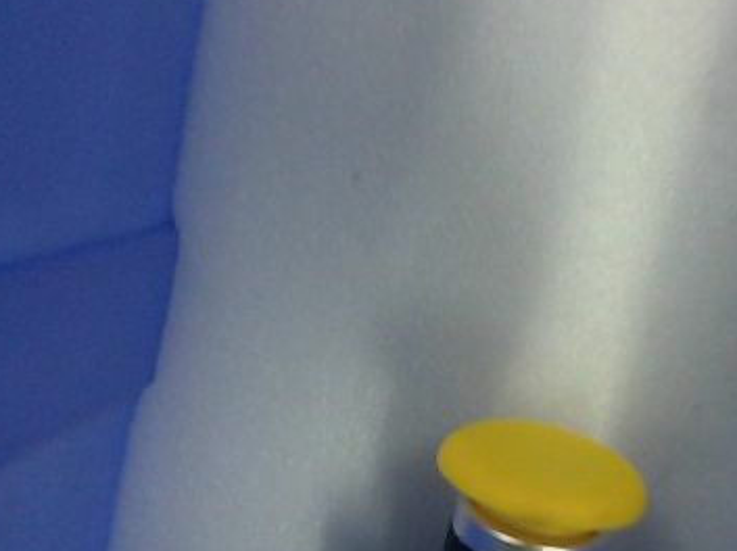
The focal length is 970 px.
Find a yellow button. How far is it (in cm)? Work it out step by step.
Pixel: (552, 485)
Edge pixels: (439, 449), (639, 515)
Apparent span = √((639 - 439)² + (515 - 449)²) = 211 px
Actual span ≈ 4.2 cm
Depth = focal length · actual span / apparent span = 970 · 4.2 / 211 = 19.3 cm
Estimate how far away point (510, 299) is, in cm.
20.4
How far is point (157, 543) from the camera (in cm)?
21.7
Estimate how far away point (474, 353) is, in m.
0.206
